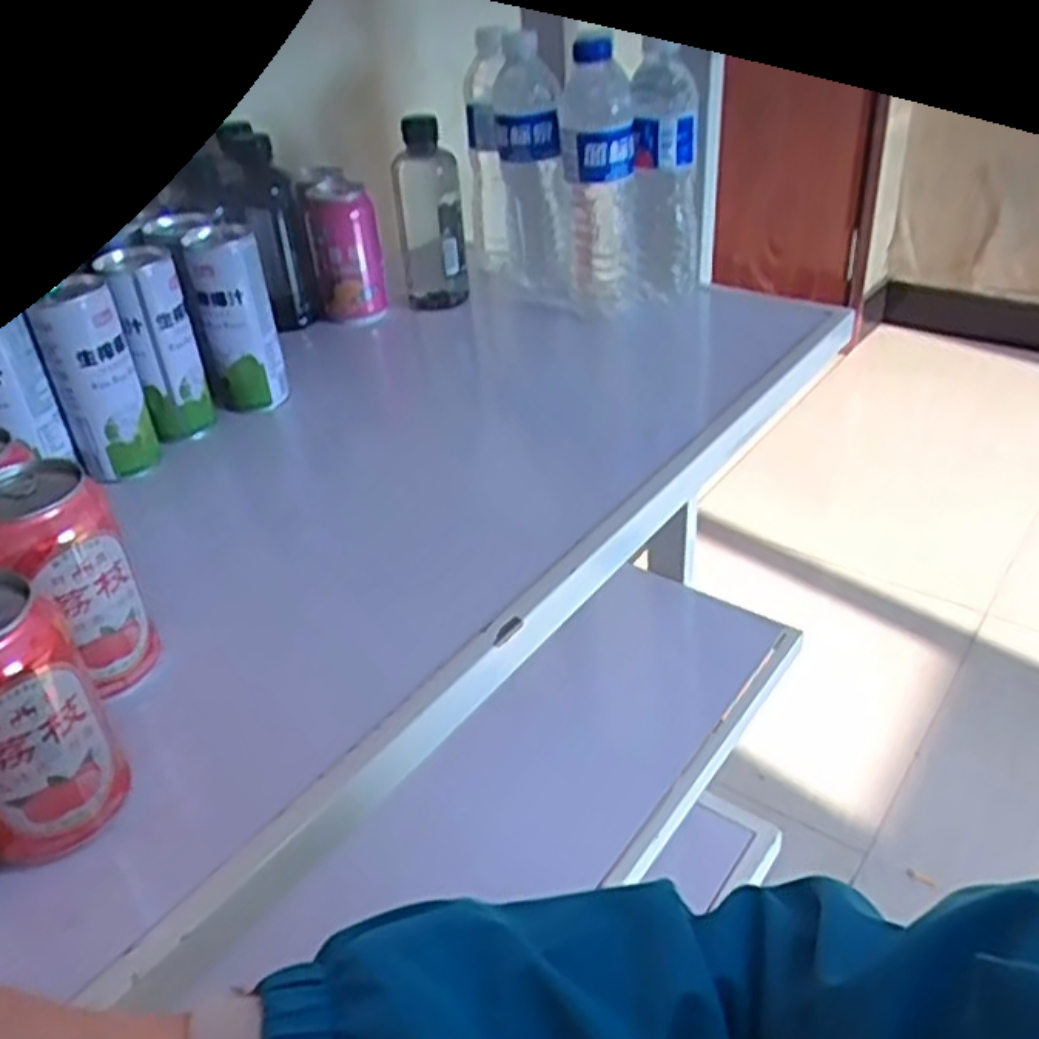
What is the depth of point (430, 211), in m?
0.831
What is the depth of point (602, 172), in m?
0.775
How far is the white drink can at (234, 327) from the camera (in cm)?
71.9
